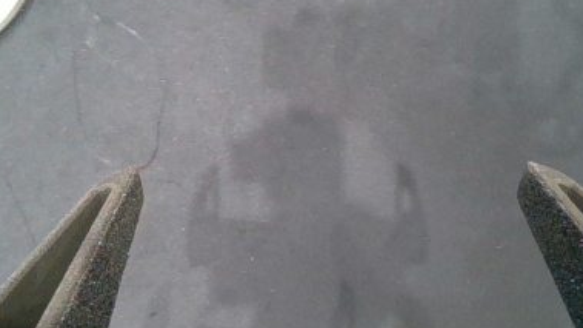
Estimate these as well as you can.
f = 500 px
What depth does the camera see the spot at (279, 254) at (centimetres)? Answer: 27.3 centimetres.
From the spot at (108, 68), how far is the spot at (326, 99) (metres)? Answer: 0.116 metres.
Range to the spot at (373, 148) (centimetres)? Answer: 26.7 centimetres.
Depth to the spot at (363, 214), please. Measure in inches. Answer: 10.6 inches.
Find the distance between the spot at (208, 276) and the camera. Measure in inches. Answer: 10.8 inches.
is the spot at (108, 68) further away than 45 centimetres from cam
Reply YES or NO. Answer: NO.
